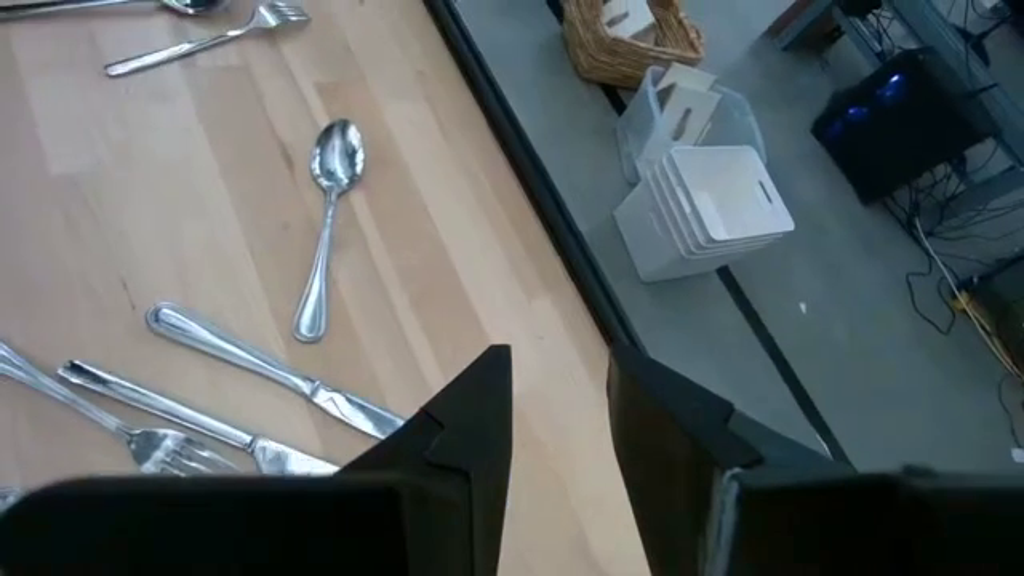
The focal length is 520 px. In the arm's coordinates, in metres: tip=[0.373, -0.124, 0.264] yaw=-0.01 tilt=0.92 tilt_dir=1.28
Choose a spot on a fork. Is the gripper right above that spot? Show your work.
Fork: pixel (172, 455)
Going straight down, the gripper lands at: (378, 506)
Gap right in the picture ≈ -0.121 m
Gap up in the picture ≈ 0.021 m
Picture right, in the arm's axes = (cos(yaw), sin(yaw)) = (cos(-0.01), sin(-0.01)) = (1.000, -0.010)
Picture up, in the arm's axes = (-sin(yaw), cos(yaw)) = (0.010, 1.000)
Move = gap right * picture right + gap up * picture up = -0.121 * (1.000, -0.010) + 0.021 * (0.010, 1.000) = (-0.121, 0.022) m
New position = tip + move = (0.373, -0.124) + (-0.121, 0.022) = (0.252, -0.102) m
Length of the move = sqrt((-0.121)^2 + 0.022^2) = 0.123 m
Lined up (within 0.02 m)? 0.123 >= 0.02, so no
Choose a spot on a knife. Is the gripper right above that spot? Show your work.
Knife: pixel (279, 458)
Going straight down, the gripper lands at: (378, 506)
Gap right in the picture ≈ -0.064 m
Gap up in the picture ≈ 0.023 m
Picture right, in the arm's axes = (cos(yaw), sin(yaw)) = (cos(-0.01), sin(-0.01)) = (1.000, -0.010)
Picture up, in the arm's axes = (-sin(yaw), cos(yaw)) = (0.010, 1.000)
Move = gap right * picture right + gap up * picture up = -0.064 * (1.000, -0.010) + 0.023 * (0.010, 1.000) = (-0.064, 0.024) m
New position = tip + move = (0.373, -0.124) + (-0.064, 0.024) = (0.309, -0.100) m
Length of the move = sqrt((-0.064)^2 + 0.024^2) = 0.068 m
Lined up (within 0.02 m)? 0.068 >= 0.02, so no
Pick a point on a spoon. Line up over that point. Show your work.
Spoon: pixel (340, 154)
Going straight down, the gripper lands at: (378, 506)
Gap right in the picture ≈ -0.066 m
Gap up in the picture ≈ 0.248 m
Picture right, in the arm's axes = (cos(yaw), sin(yaw)) = (cos(-0.01), sin(-0.01)) = (1.000, -0.010)
Picture up, in the arm's axes = (-sin(yaw), cos(yaw)) = (0.010, 1.000)
Move = gap right * picture right + gap up * picture up = -0.066 * (1.000, -0.010) + 0.248 * (0.010, 1.000) = (-0.064, 0.249) m
New position = tip + move = (0.373, -0.124) + (-0.064, 0.249) = (0.309, 0.125) m
Length of the move = sqrt((-0.064)^2 + 0.249^2) = 0.257 m
Lined up already (within 0.02 m)? 0.257 >= 0.02, so no
